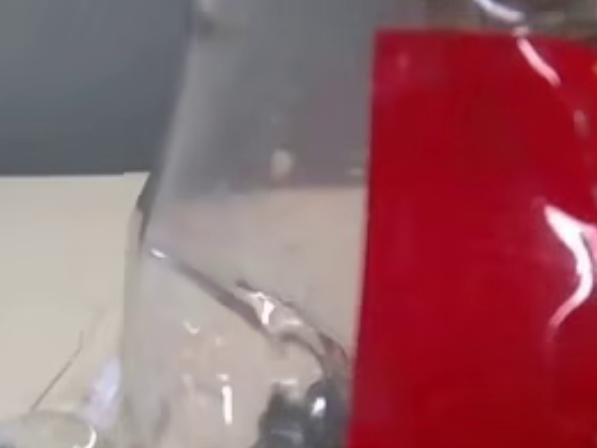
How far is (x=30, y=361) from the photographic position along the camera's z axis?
50.6cm

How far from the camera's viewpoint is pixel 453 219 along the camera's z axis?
81 millimetres

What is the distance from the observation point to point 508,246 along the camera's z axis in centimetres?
8.0

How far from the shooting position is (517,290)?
0.073m

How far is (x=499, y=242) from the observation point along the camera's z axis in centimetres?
8.1

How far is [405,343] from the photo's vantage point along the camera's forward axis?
0.071 m

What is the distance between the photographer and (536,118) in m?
0.088
